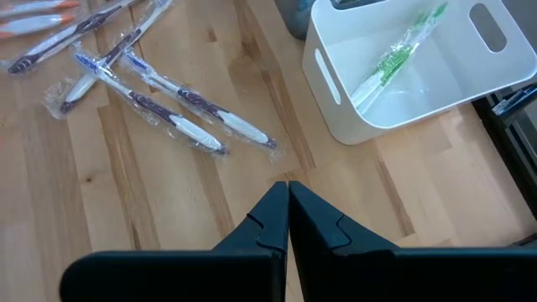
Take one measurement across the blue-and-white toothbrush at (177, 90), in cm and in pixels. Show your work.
Real size ≈ 19.1 cm
Endpoints: (123, 56), (271, 149)
Size in pixels = √((271 - 123)² + (149 - 56)²) = 175 px
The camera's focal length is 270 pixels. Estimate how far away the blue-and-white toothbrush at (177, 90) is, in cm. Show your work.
Distance from the camera = focal length × real size / size in pixels = 270 × 19.1 / 175 = 29.5 cm
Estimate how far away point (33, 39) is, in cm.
29.6
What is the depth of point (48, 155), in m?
0.27
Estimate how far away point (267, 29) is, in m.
0.33
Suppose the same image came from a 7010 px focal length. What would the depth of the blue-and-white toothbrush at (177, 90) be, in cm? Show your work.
Distance from the camera = focal length × real size / size in pixels = 7010 × 19.1 / 175 = 765.1 cm
